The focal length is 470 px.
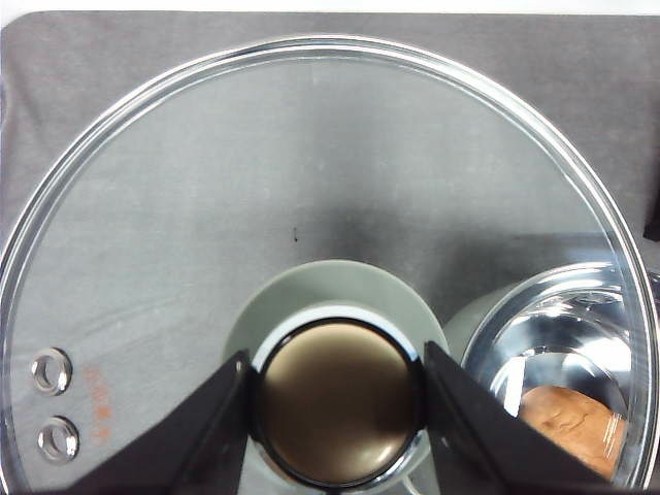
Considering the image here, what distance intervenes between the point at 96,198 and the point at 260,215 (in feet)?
0.572

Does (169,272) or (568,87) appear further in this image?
(568,87)

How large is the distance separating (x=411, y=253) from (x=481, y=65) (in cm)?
25.2

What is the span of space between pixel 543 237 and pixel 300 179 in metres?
0.268

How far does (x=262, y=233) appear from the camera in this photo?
0.494 metres

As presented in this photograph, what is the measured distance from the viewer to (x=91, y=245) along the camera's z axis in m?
0.485

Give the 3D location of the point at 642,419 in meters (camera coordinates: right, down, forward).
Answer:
(0.108, 0.062, 0.169)

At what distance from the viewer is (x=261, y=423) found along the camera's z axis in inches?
4.33

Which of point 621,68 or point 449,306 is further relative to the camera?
point 621,68

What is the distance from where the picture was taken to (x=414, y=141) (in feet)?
1.744

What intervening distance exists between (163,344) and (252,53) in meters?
0.363

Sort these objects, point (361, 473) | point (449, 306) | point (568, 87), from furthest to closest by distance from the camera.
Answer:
1. point (568, 87)
2. point (449, 306)
3. point (361, 473)

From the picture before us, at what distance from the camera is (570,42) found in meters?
0.575

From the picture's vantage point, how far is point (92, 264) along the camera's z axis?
47.9 centimetres

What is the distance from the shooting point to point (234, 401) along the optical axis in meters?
0.103

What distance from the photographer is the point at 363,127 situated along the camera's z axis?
0.536m

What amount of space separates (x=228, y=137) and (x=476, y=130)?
282 mm

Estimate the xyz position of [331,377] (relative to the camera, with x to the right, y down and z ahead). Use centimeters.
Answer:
(-0.3, 3.1, 11.1)

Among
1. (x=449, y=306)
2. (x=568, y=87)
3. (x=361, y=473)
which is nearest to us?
(x=361, y=473)

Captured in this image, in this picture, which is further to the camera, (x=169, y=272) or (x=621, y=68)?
(x=621, y=68)

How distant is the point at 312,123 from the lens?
0.536 meters

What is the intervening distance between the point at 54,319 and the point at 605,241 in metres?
0.481

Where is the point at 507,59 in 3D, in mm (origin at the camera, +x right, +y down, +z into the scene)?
(198, -225, 566)
